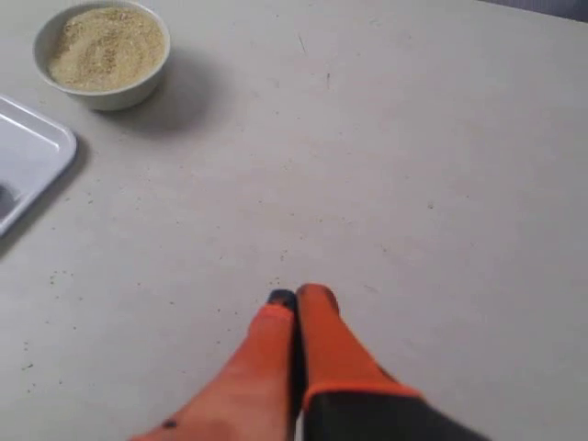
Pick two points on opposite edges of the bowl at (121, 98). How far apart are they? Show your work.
Actual size ~ 12.0 cm
Edge pixels: (34, 56), (168, 56)
Size in pixels = 168 - 34 = 134 px
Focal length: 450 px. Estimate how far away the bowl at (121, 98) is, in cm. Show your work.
Depth = focal length * actual size / size in pixels = 450 * 12.0 / 134 = 40.3 cm
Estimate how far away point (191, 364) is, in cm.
34.9
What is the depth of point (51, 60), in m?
0.424
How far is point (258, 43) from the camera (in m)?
0.517
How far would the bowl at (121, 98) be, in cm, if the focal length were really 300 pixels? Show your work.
Depth = focal length * actual size / size in pixels = 300 * 12.0 / 134 = 26.9 cm
